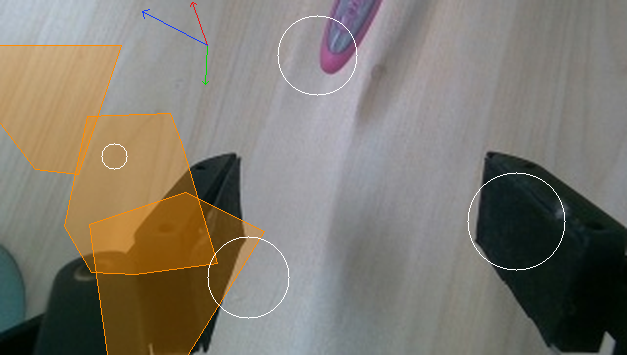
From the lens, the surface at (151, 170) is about 18 centimetres away.
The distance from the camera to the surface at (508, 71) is 15 centimetres.
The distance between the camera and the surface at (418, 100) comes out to 16 centimetres.
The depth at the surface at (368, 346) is 15 centimetres.
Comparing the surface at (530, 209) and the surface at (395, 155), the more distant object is the surface at (395, 155).
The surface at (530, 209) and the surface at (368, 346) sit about 9 centimetres from each other.
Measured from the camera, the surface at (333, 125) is 16 centimetres away.
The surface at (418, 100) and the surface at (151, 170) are 11 centimetres apart.
